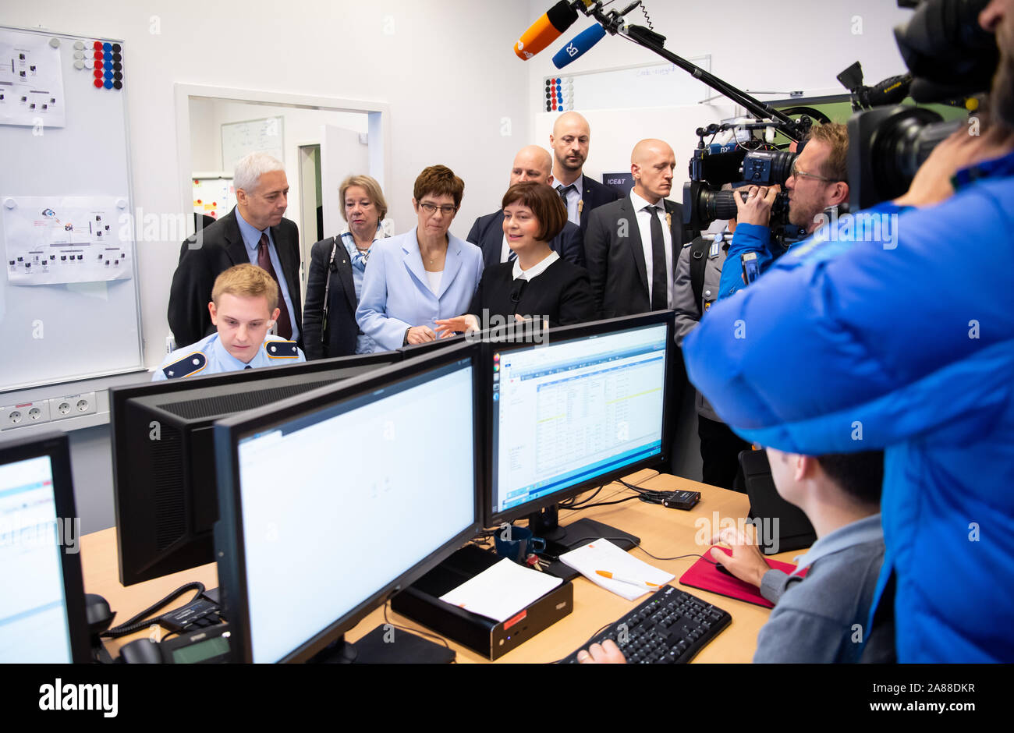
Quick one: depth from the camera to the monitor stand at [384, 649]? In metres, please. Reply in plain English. From where the picture was taken, the monitor stand at [384, 649] is about 1.79 m away.
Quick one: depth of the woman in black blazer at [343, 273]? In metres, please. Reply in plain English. From where the picture was taken, the woman in black blazer at [343, 273] is about 4.11 m away.
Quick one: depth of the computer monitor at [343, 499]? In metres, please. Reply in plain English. From where the picture was taken, the computer monitor at [343, 499] is about 1.59 m away.
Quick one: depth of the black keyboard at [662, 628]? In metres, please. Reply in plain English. From where the picture was taken, the black keyboard at [662, 628] is about 1.85 m away.
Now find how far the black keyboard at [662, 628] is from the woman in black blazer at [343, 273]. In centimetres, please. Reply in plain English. The real-world distance between the woman in black blazer at [343, 273] and the black keyboard at [662, 628] is approximately 260 cm.
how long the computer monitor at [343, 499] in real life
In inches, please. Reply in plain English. The true length of the computer monitor at [343, 499], not its pixel size, is 24 in.
